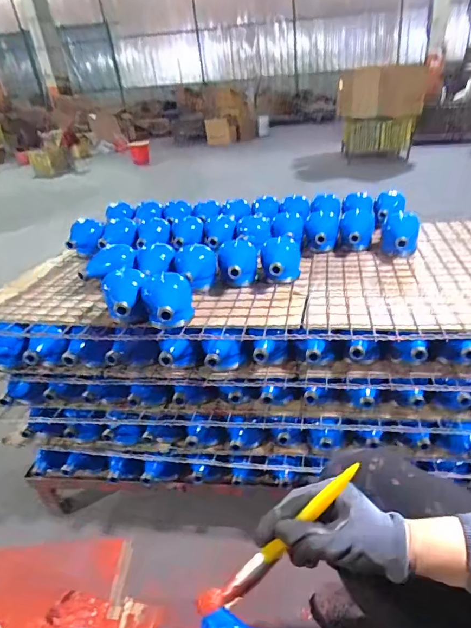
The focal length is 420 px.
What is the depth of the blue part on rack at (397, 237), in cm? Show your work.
Edge pixels: (400, 210), (400, 257)
True span ≈ 10.7 cm
Span in the image = 257 - 210 = 47 px
Depth = focal length · true span / span in the image = 420 · 10.7 / 47 = 95.6 cm
